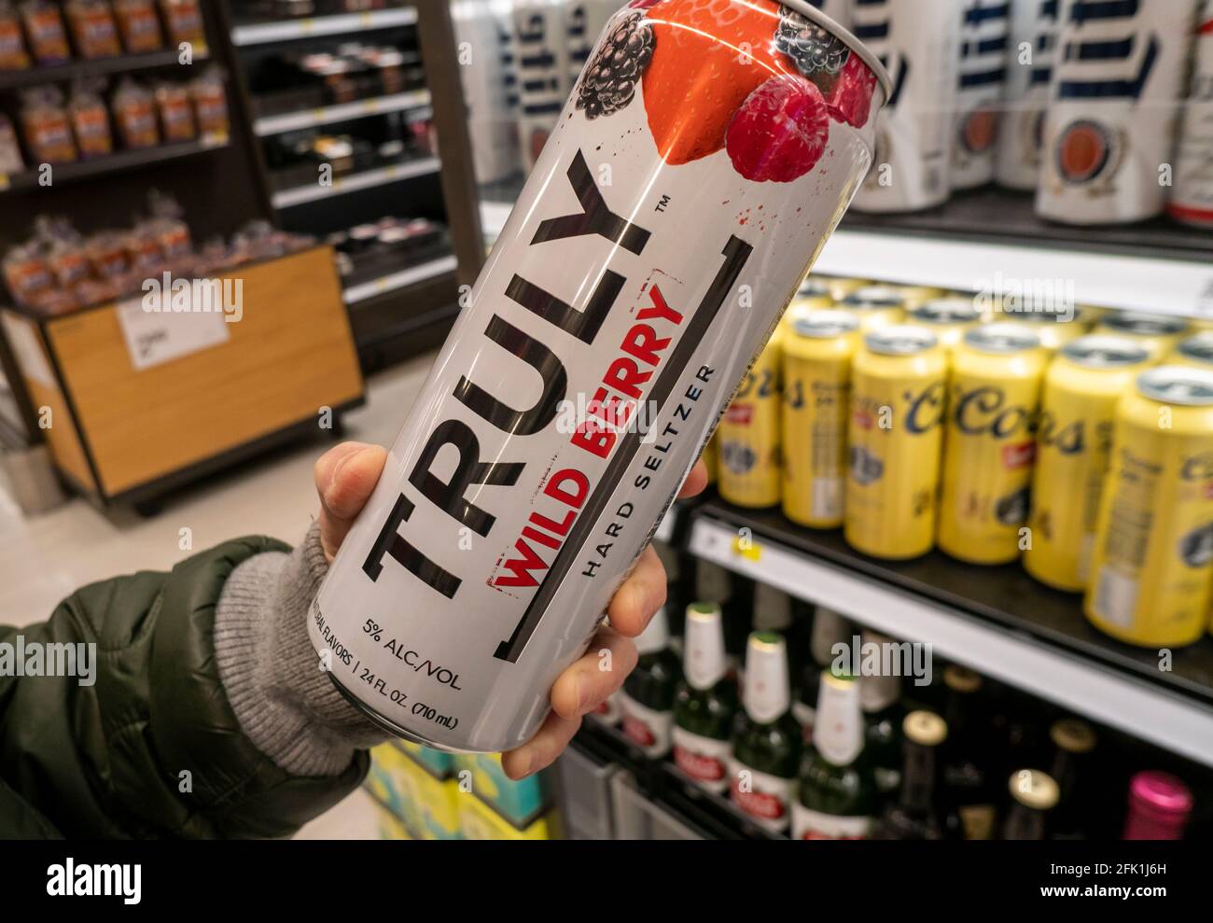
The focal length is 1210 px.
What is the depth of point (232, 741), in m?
0.706
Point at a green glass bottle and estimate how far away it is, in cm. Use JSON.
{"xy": [765, 736], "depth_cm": 95.1}
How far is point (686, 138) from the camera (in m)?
0.566
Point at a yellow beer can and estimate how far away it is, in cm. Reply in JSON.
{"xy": [1075, 454], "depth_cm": 74.1}
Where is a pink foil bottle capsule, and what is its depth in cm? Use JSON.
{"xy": [1157, 806], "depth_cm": 73.7}
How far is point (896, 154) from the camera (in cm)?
78.8
